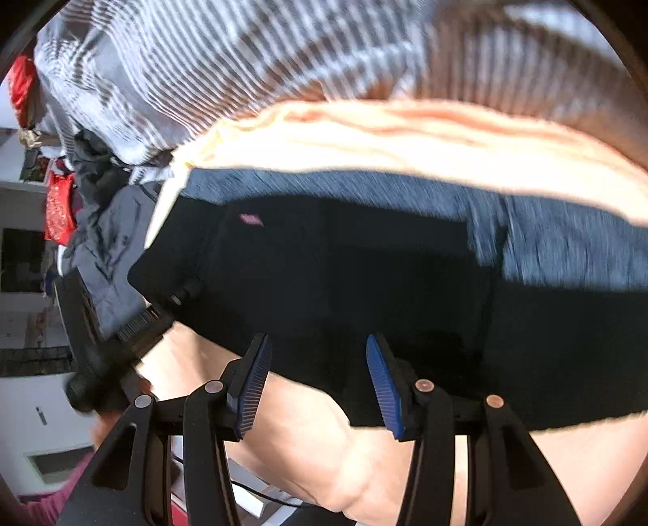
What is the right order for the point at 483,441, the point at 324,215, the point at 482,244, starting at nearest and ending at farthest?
the point at 483,441
the point at 482,244
the point at 324,215

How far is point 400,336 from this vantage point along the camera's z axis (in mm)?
183

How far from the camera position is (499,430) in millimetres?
48

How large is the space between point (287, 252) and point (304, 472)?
232 millimetres

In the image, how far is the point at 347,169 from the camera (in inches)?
8.11

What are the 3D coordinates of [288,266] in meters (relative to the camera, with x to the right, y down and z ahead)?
(-0.027, -0.009, 0.223)

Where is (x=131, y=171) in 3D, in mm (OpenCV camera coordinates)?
(-514, -286, 485)

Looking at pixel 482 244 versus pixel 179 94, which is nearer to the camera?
pixel 482 244

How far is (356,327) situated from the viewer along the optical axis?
0.647ft

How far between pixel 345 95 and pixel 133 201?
521 mm

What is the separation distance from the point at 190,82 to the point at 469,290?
365 mm

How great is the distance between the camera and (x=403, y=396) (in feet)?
0.231

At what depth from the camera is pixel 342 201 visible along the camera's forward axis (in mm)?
208

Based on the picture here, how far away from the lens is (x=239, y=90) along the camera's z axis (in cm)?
21.0

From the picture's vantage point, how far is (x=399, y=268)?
18.8 centimetres

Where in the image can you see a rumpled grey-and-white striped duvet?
(195, 69)

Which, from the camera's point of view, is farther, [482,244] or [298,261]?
[298,261]

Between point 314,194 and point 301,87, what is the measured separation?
4.76 inches
